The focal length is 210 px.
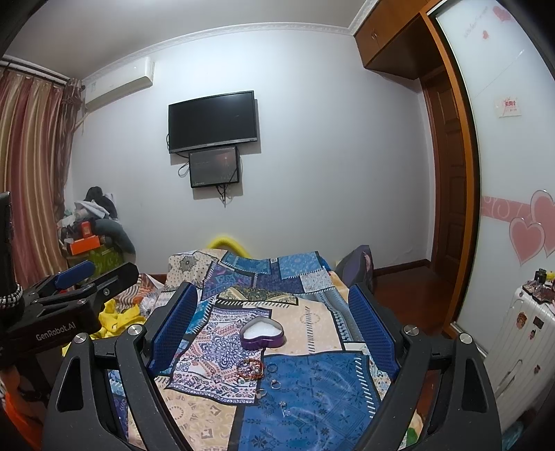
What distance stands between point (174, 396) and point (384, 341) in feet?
1.209

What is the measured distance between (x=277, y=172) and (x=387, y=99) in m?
1.340

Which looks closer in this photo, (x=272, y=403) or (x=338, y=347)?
(x=272, y=403)

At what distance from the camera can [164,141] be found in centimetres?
157.6

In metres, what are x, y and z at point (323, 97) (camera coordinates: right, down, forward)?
(0.458, -1.134, 1.551)

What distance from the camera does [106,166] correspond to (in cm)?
157.7

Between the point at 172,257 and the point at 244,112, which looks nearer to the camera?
the point at 172,257

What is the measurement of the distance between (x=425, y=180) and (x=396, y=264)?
925 millimetres

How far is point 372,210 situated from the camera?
5.794ft

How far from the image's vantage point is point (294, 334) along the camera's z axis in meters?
0.470

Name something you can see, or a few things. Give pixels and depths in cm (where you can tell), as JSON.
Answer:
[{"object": "beaded bracelet", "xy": [250, 369]}, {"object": "purple heart-shaped box", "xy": [262, 335], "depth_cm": 45.8}, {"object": "patchwork bedspread", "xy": [312, 392], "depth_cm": 27.8}]

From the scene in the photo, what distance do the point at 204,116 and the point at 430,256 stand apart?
2.578 m

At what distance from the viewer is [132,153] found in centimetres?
157.7

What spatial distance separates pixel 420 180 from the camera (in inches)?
67.80

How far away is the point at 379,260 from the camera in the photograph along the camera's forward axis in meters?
1.874

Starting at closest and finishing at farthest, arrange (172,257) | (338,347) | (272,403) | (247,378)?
(272,403), (247,378), (338,347), (172,257)

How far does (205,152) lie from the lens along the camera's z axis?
61.09 inches

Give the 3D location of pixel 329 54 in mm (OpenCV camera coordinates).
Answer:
(551, -1635, 1454)
